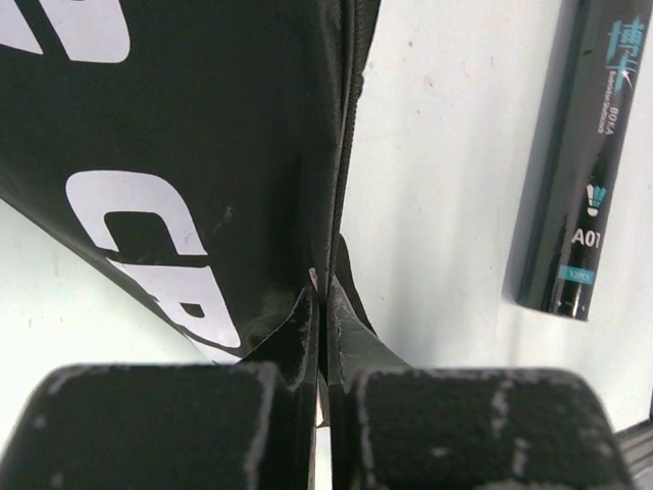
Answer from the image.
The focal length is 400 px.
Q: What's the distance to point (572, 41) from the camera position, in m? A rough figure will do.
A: 0.43 m
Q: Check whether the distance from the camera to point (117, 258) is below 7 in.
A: no
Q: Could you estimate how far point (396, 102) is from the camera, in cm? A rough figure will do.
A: 33 cm
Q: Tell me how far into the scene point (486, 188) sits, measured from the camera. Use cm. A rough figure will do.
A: 40 cm
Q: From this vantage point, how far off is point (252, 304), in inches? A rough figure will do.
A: 8 in
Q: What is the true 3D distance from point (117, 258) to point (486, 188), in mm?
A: 335 mm
